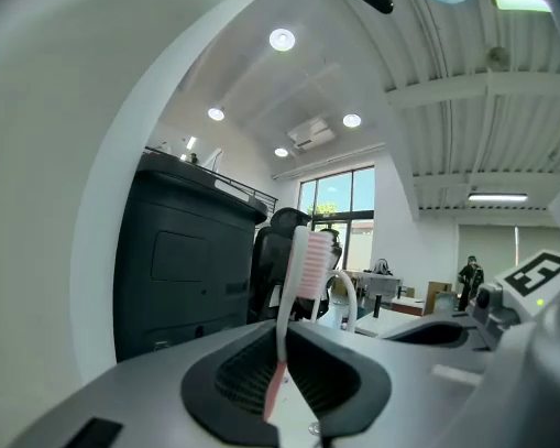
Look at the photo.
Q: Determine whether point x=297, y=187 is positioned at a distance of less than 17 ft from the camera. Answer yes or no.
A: No.
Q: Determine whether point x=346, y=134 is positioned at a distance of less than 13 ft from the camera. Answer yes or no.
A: No.
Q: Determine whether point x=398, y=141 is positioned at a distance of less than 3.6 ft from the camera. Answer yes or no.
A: No.
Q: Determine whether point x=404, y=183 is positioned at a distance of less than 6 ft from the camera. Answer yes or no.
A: No.
